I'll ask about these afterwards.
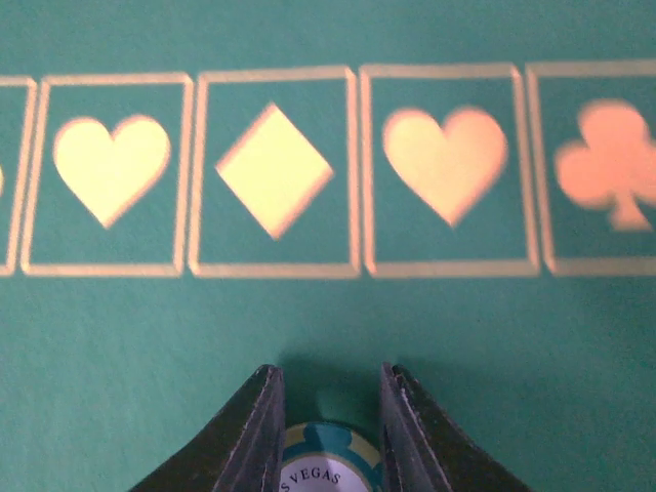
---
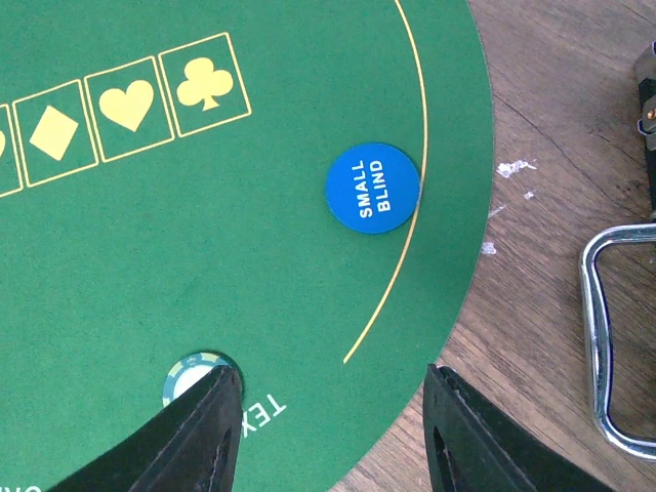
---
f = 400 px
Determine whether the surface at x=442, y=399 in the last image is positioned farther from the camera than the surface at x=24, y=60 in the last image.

no

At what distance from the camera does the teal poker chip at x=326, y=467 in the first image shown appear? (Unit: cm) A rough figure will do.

It's 9 centimetres away.

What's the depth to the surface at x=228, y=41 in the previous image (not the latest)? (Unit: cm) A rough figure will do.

Around 11 centimetres.

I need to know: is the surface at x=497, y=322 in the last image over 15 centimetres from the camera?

yes

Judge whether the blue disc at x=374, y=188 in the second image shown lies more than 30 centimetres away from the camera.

no

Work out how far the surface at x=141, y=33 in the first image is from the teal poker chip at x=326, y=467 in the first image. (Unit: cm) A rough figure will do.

12 centimetres or so.

